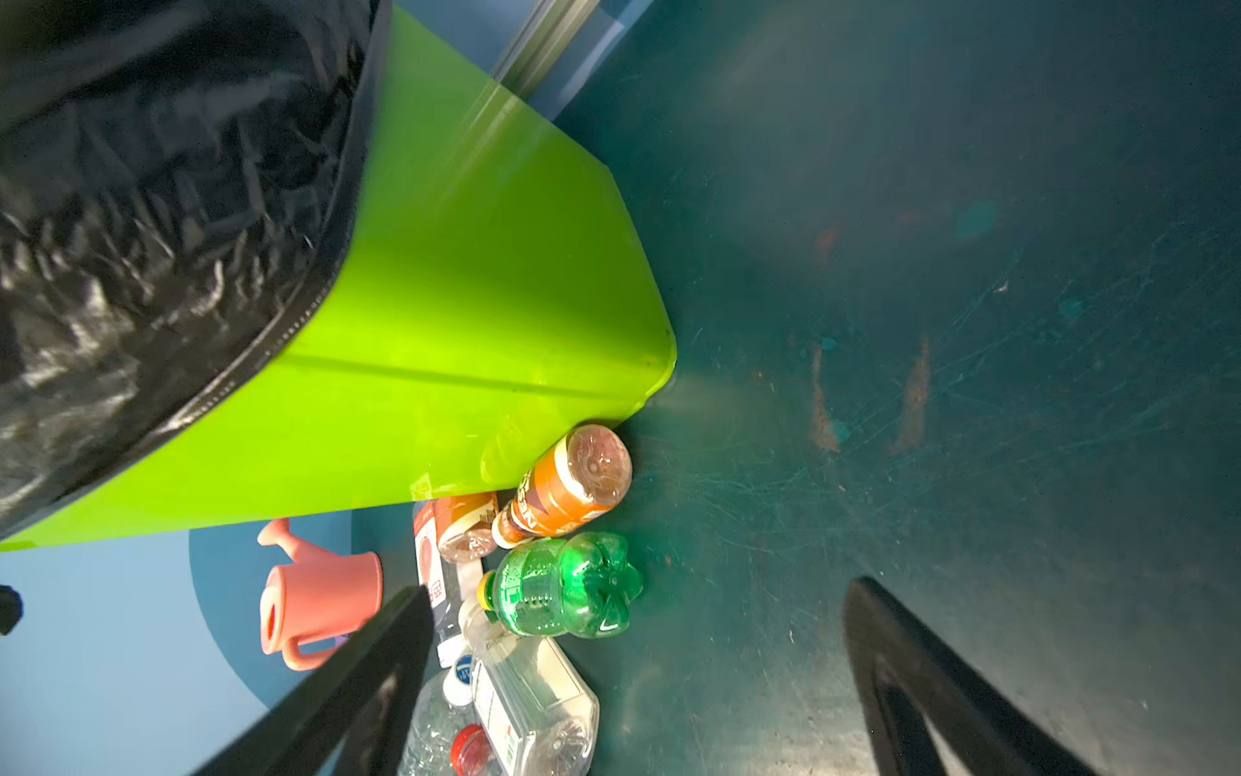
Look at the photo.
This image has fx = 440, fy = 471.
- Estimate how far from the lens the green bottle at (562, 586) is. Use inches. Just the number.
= 11.2
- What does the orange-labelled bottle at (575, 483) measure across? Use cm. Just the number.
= 5.1
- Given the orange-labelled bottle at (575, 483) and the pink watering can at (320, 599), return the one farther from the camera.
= pink watering can
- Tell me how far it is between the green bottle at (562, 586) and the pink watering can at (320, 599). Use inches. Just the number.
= 18.4
